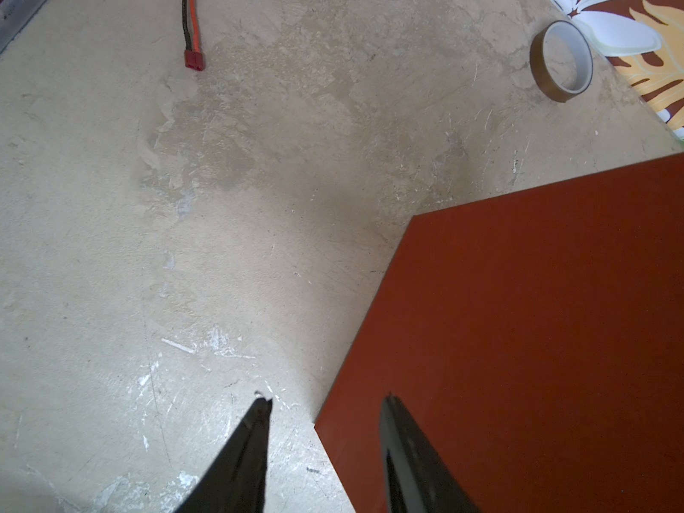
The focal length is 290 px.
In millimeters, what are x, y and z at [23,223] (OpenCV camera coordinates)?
(-228, -22, 195)

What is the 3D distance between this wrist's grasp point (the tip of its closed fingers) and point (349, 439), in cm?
13.0

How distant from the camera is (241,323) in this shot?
0.241 metres

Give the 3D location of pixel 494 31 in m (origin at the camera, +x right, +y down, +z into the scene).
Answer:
(0.179, -0.249, 0.343)

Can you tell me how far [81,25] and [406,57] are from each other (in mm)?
286

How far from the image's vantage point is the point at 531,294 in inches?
5.55

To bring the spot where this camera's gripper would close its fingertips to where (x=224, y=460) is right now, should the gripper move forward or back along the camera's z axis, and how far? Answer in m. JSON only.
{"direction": "back", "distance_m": 0.028}

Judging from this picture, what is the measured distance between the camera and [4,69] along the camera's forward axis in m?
0.194

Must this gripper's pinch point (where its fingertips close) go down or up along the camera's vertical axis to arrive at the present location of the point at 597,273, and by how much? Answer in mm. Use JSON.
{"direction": "up", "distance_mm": 43}

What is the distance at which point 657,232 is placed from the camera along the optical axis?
109mm

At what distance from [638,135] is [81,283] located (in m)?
0.673

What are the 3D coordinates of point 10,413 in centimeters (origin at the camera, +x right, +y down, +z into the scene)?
(-23.0, 10.2, 19.0)

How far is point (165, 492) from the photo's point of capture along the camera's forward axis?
21.9cm

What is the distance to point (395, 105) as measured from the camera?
296 millimetres

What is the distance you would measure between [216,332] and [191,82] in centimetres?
19.7

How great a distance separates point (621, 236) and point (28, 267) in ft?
1.129

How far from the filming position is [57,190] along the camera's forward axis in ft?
0.662

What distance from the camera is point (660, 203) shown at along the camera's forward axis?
4.45 inches

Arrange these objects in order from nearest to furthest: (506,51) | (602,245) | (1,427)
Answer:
(602,245), (1,427), (506,51)

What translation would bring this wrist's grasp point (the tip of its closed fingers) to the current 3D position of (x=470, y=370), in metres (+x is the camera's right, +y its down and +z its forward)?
(0.068, 0.004, 0.053)

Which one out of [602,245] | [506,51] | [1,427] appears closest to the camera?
[602,245]

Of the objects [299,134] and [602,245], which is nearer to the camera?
[602,245]

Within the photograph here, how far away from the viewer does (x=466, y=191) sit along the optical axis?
0.321 metres

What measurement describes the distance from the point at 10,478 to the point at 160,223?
0.621ft

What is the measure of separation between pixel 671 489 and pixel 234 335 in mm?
238

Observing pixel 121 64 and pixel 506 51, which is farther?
pixel 506 51

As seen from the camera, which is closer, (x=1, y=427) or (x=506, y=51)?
(x=1, y=427)
